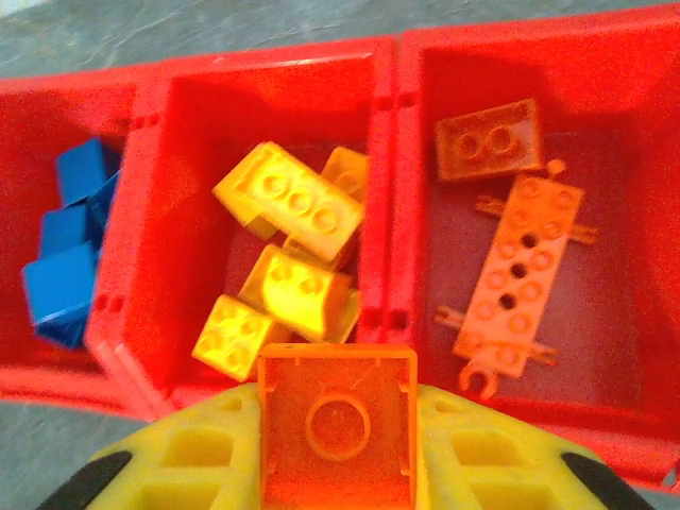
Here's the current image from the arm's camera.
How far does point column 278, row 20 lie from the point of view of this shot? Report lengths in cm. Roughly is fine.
Roughly 30 centimetres from the viewpoint.
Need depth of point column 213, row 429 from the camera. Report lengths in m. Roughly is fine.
Looks like 0.07 metres.
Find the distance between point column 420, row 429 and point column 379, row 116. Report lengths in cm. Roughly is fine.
About 13 centimetres apart.
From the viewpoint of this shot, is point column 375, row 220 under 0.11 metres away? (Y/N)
N.
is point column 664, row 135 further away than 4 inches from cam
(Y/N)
Y.
